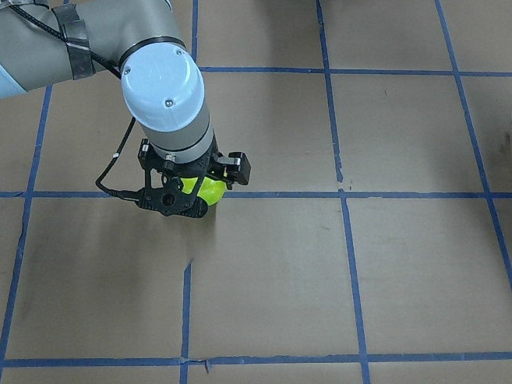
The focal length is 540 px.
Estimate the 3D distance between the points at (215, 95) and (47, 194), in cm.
31.7
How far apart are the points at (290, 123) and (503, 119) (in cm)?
37.5
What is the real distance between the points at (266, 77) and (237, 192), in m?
0.227
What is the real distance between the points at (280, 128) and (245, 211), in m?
0.159
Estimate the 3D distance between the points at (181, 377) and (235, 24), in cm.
60.8
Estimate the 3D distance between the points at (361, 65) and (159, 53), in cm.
56.0
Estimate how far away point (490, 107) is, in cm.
95.5
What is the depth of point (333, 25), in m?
1.037
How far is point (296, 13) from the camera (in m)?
1.044
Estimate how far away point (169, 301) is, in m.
0.770
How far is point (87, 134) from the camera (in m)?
0.901
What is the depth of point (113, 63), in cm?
58.5
